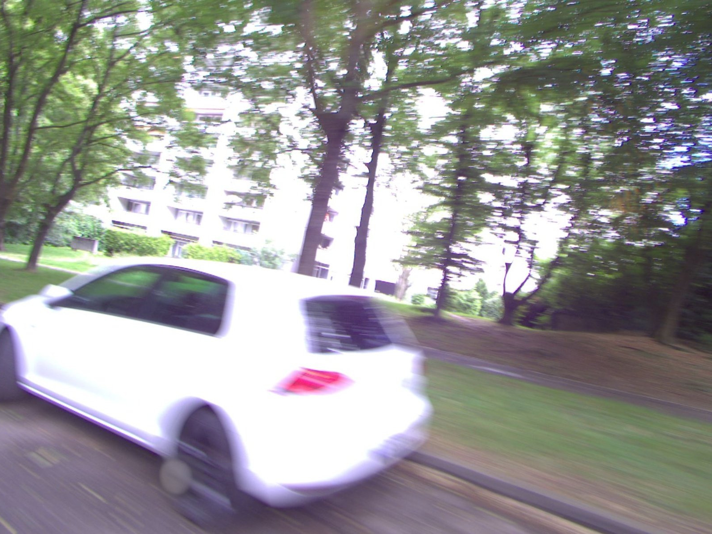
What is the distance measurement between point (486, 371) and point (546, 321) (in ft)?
41.4

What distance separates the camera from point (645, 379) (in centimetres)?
987

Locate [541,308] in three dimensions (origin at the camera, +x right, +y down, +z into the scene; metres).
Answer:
(9.01, 1.91, 20.66)

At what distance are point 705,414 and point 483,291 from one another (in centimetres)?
4452

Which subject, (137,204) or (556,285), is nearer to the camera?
(556,285)

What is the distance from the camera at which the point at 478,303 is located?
46.4m

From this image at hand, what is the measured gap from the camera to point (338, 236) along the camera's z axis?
45.6 m

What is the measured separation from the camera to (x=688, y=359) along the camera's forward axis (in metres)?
11.3

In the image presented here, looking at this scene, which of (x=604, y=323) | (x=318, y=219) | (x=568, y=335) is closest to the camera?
(x=318, y=219)

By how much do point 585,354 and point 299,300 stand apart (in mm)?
11536

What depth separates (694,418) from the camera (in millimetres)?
6434

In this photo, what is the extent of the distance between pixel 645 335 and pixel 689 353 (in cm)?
195

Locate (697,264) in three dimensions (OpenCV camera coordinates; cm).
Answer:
(1029, -9, 1261)

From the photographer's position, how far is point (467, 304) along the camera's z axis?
1808 inches

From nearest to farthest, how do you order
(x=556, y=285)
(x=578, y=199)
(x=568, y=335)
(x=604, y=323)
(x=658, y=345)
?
1. (x=578, y=199)
2. (x=658, y=345)
3. (x=568, y=335)
4. (x=604, y=323)
5. (x=556, y=285)

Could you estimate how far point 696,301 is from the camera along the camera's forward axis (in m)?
14.0

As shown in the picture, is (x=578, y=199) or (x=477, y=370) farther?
(x=578, y=199)

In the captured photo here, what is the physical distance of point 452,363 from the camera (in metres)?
9.21

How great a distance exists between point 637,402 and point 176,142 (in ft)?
46.0

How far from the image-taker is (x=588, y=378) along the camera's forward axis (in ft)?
31.9

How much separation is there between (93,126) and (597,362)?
56.8 ft

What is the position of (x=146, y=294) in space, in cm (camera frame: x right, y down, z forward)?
(-151, 19, 328)

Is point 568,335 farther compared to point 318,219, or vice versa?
point 568,335
